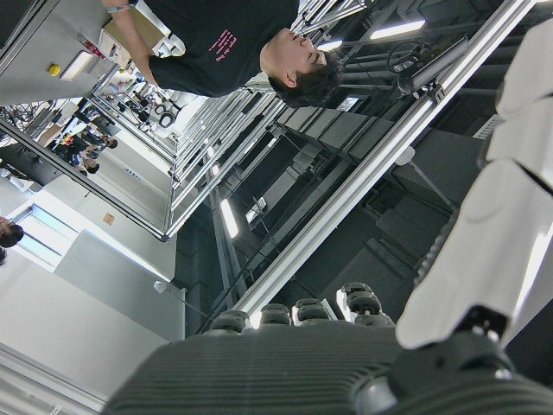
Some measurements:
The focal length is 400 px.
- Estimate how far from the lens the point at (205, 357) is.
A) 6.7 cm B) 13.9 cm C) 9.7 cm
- C)
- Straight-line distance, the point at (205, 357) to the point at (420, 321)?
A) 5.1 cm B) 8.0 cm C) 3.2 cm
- A)
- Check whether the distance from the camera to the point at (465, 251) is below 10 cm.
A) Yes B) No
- A)
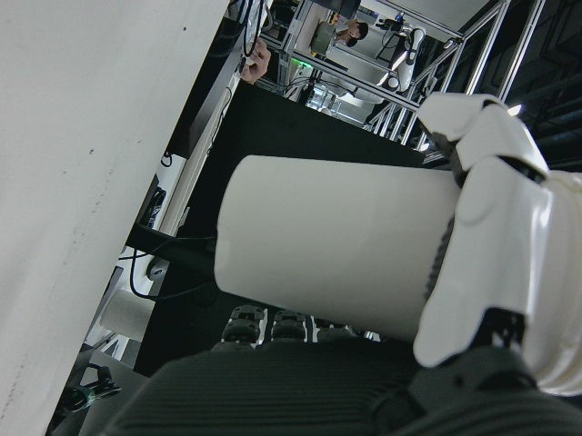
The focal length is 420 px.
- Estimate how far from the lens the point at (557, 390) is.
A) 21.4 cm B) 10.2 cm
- B)
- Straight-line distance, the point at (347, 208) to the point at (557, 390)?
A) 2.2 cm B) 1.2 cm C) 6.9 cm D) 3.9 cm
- C)
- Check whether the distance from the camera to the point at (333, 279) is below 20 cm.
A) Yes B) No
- A)
